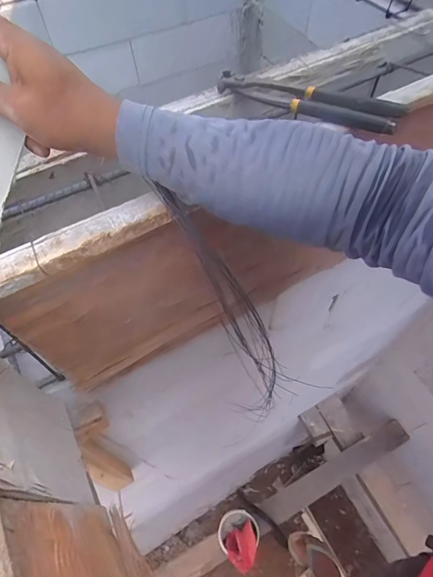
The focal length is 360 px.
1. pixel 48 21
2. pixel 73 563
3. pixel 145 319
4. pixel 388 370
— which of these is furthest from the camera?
pixel 388 370

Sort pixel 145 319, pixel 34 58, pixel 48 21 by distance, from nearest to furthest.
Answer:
1. pixel 34 58
2. pixel 145 319
3. pixel 48 21

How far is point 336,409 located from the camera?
226.9cm

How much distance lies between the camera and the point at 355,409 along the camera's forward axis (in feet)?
7.448

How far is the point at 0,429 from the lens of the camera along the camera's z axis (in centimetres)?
31.5

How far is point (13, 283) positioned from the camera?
0.311 metres

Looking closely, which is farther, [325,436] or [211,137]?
[325,436]

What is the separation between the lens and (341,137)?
11.61 inches

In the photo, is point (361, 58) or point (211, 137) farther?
point (361, 58)

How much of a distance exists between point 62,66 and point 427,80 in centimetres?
40.0

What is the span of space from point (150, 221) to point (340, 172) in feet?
0.559

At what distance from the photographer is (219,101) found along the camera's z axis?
1.511ft

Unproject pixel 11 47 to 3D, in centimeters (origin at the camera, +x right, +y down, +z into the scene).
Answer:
(-15.2, -17.9, 27.0)

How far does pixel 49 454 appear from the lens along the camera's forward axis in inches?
16.76

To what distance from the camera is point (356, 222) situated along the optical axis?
0.311 m

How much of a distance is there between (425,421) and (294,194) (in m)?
2.106

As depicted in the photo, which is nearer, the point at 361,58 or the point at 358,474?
the point at 361,58

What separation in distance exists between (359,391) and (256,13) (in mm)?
2223

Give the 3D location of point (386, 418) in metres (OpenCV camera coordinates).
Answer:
(1.014, 0.775, 2.167)

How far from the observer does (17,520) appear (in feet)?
0.945

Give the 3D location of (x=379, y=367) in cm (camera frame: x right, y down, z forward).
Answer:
(88.7, 43.2, 198.3)

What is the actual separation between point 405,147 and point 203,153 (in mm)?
164

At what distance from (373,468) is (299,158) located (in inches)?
88.30
